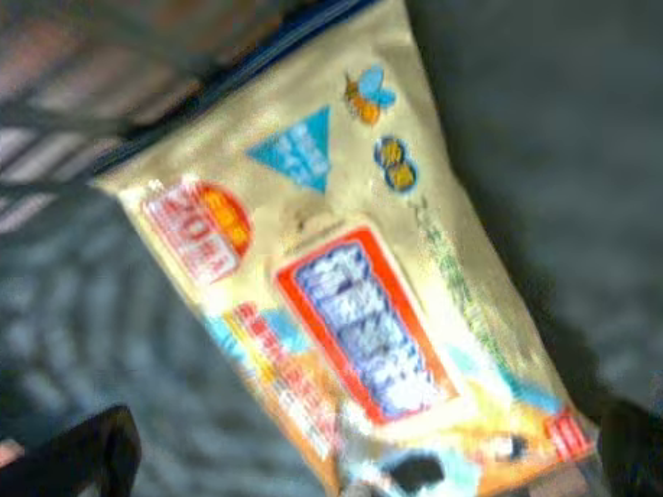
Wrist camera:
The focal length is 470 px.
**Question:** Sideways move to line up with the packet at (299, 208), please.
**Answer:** Roughly 26mm left.

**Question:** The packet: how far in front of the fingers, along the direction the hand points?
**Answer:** About 93mm.

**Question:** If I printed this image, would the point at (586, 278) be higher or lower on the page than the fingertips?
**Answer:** The point at (586, 278) is higher in the image.

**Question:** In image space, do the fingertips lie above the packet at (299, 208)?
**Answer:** No.

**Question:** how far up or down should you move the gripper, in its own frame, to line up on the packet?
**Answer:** Offset is 13mm up.

